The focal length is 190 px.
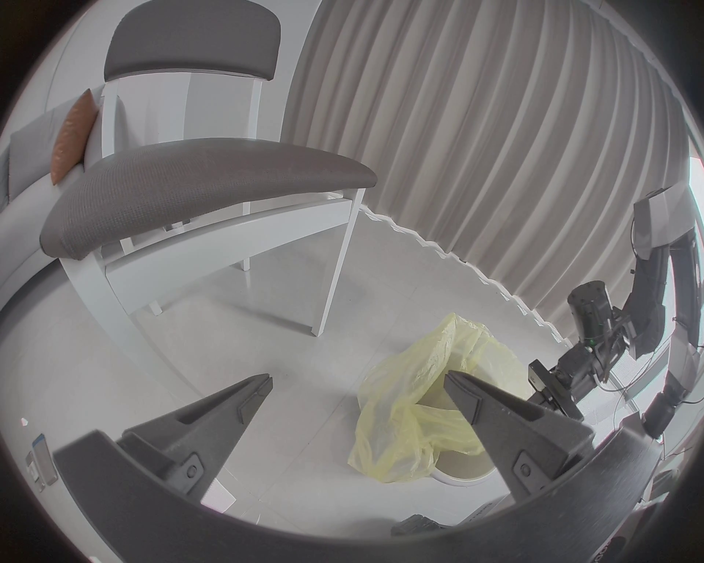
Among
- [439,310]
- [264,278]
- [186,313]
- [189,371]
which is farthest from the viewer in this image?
[439,310]

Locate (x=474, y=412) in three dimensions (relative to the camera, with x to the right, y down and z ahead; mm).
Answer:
(52, 56, 62)

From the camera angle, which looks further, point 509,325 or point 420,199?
point 420,199

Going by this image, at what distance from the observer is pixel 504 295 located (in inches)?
44.48

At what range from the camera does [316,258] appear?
0.82 metres

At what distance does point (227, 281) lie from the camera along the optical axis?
580mm

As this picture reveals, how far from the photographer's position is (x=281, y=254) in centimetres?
77.5

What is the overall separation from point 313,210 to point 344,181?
5.2 centimetres

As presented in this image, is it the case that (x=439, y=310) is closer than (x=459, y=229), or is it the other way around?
(x=439, y=310)

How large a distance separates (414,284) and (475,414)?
2.820ft

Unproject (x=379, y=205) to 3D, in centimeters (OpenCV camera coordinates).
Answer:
(21.0, -58.6, 139.7)

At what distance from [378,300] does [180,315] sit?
0.67m

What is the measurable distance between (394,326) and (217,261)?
59.6cm

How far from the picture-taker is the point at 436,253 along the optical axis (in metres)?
1.28

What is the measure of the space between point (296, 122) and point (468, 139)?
1.48 meters

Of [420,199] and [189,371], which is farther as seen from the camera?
[420,199]

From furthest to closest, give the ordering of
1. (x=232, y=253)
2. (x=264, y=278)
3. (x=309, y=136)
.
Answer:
(x=309, y=136) → (x=264, y=278) → (x=232, y=253)

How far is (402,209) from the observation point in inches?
51.83

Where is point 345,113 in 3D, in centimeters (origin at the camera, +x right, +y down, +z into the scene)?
(-5.4, -132.7, 119.5)

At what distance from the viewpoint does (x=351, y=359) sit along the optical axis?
0.51 metres

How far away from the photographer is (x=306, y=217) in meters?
0.22

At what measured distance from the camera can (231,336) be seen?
1.478ft

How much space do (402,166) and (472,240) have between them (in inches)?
28.12
